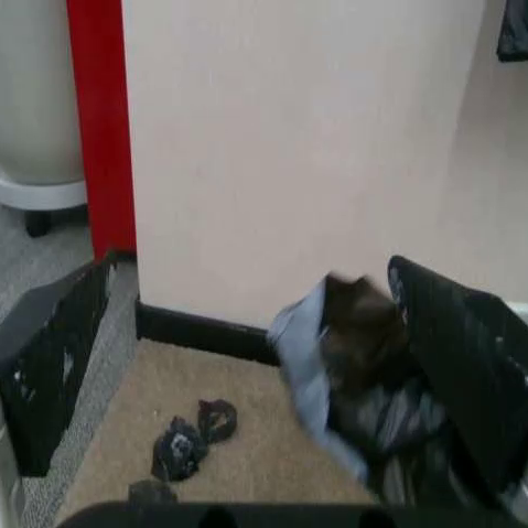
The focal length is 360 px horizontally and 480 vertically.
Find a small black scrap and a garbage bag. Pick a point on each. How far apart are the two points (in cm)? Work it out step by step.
Small black scrap: at (218, 413), depth ≈ 55.8 cm
Garbage bag: at (491, 369), depth ≈ 8.1 cm
Offset in the image plane ≈ 16.9 cm
Depth offset = 55.8 − 8.1 = 47.7 cm
Total distance = √(offset in the image plane² + depth offset²) = √(16.9² + 47.7²) = 50.6 cm
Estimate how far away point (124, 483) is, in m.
0.475
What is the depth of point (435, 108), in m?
0.435
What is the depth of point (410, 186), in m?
0.476
